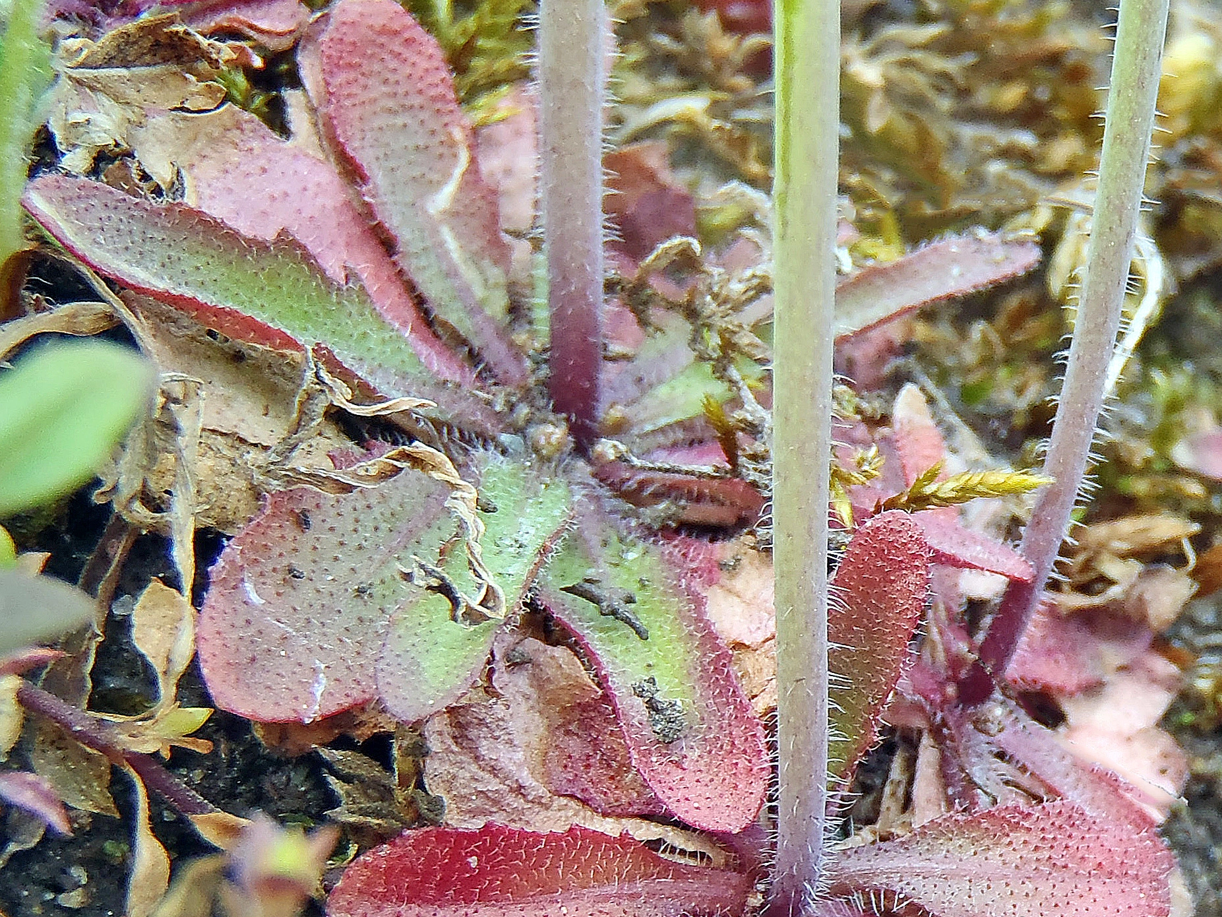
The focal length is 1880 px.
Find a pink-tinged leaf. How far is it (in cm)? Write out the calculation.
Position in the image: (239, 285)
Edges: (31, 188), (492, 417)
Size in the image = √((492 − 31)² + (417 − 188)²) = 515 px
True size ≈ 1.6 cm
Distance from the camera = focal length × true size ÷ size in the image = 1880 × 1.6 ÷ 515 = 5.8 cm
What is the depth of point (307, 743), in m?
0.057
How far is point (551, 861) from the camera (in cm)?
5.6
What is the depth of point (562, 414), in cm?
6.4
